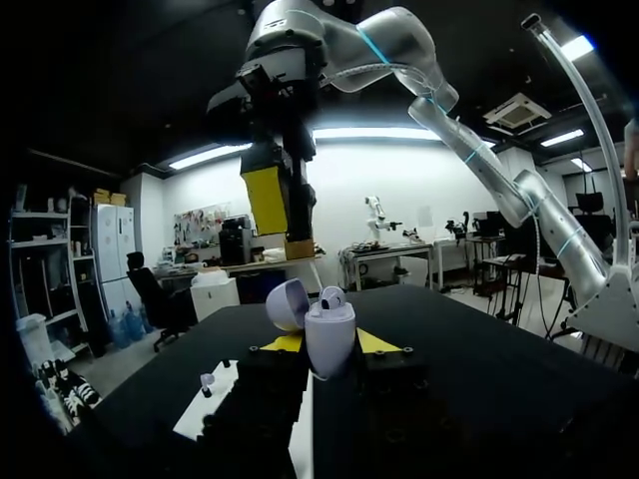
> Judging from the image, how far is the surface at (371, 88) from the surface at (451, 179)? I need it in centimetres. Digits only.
203.1
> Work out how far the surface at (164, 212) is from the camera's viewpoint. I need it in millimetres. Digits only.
2890
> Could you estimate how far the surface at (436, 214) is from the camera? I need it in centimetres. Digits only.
309.4
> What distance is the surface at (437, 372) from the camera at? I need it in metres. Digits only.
0.221
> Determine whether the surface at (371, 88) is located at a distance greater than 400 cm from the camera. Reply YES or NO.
NO
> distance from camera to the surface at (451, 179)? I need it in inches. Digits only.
123.3
